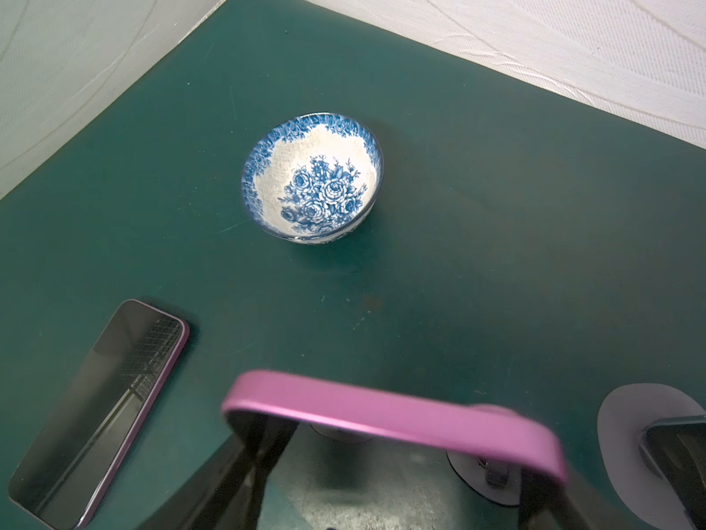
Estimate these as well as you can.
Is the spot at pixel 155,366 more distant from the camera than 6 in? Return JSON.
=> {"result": true}
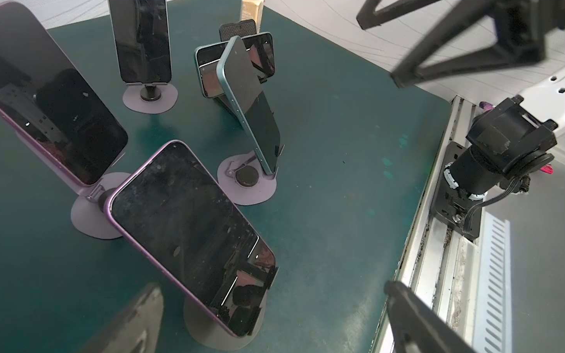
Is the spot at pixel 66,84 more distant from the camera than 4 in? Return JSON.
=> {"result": true}
